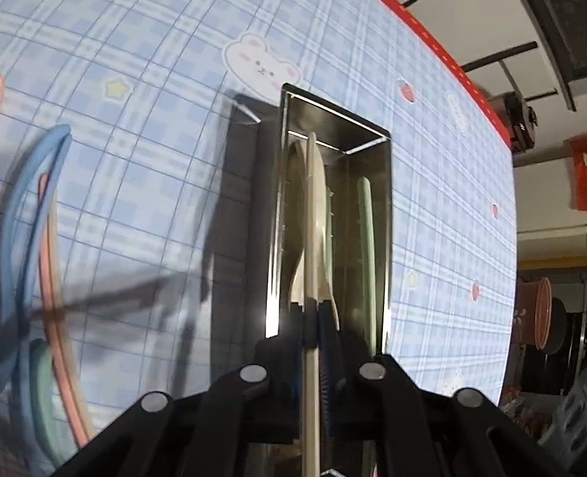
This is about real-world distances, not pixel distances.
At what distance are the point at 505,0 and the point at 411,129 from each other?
110.4 centimetres

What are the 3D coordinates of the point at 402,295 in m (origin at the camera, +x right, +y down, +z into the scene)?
(0.100, 0.053, 0.276)

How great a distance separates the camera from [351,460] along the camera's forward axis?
0.20 metres

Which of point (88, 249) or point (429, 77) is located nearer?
point (88, 249)

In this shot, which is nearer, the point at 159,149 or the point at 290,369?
the point at 290,369

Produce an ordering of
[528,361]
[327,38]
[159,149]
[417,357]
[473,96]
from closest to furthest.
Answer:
1. [159,149]
2. [327,38]
3. [417,357]
4. [473,96]
5. [528,361]

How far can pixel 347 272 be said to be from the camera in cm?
23.3

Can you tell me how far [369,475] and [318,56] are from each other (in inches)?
13.65

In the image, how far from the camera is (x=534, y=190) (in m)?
1.43

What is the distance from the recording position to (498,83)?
1.16 meters

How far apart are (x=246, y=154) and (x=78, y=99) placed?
115 mm

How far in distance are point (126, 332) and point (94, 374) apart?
0.103 ft

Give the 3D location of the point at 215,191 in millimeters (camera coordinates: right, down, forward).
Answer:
(-47, -28, 184)

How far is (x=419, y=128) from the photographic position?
0.32 m

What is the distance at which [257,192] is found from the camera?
0.19 meters

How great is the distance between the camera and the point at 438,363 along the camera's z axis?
31.0 centimetres

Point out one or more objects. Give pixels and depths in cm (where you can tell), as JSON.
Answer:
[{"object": "steel tray", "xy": [386, 213], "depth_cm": 21.2}, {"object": "cream chopstick", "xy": [312, 224]}]

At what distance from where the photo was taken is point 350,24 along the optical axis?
10.82 inches
